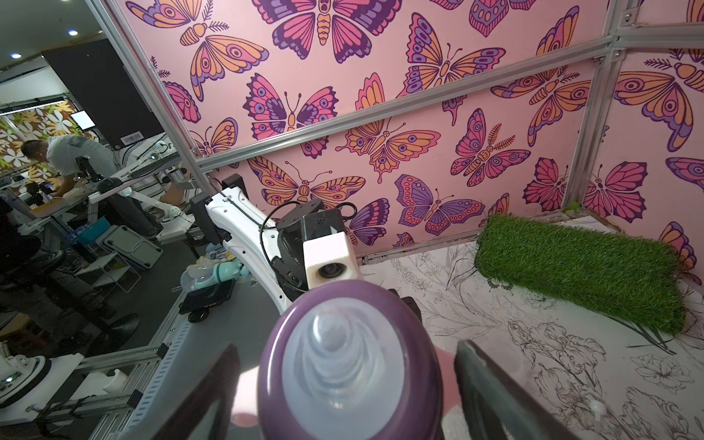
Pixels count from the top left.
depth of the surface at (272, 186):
72.8 centimetres
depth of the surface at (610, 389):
39.9 centimetres
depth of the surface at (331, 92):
59.9 centimetres
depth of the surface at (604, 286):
48.0 centimetres
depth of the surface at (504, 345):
49.1 centimetres
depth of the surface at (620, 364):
42.0 centimetres
